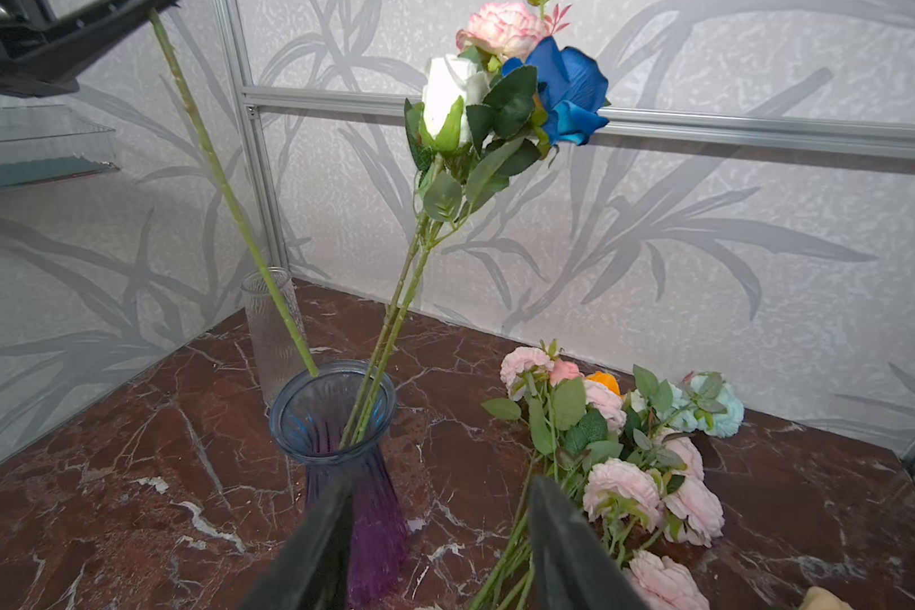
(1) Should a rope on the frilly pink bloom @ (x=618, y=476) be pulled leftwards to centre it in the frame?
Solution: yes
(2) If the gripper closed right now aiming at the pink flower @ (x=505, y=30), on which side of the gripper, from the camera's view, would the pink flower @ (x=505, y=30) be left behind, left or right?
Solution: right
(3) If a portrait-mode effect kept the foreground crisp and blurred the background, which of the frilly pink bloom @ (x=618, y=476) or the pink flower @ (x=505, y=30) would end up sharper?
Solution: the pink flower
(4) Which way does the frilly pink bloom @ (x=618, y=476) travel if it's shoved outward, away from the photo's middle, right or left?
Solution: right
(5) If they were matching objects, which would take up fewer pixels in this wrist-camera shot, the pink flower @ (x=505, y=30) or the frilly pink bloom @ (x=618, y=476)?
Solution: the frilly pink bloom
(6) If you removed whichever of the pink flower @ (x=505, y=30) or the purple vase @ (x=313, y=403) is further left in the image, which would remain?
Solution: the pink flower
